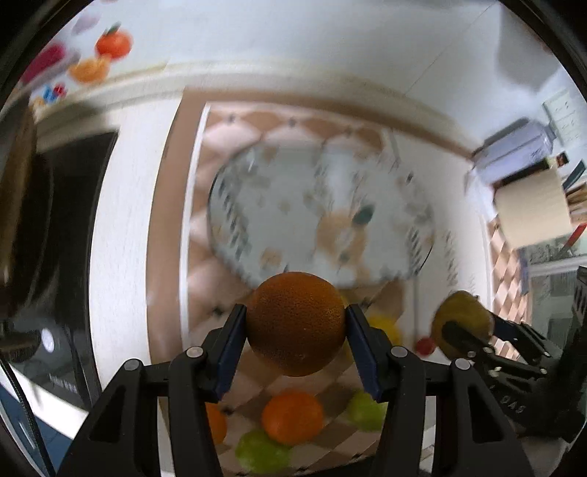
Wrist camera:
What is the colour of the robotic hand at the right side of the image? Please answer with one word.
Black

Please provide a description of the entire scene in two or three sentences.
A wide-angle view from above shows a round, pale plate resting on a brown and white checkered surface, with several round, fruit-like items in orange, yellow and green nearby. Black mechanical gripper parts hold a round orange-brown object in the foreground, while a black robotic hand is visible at the right. Rows of small bright reflections appear across much of the picture.

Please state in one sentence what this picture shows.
The picture shows a robotic gripper holding a round object above a tabletop with a plate and assorted fruit-like items, with a robotic hand at the right.

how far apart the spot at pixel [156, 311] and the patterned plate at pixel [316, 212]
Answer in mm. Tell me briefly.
approx 211 millimeters

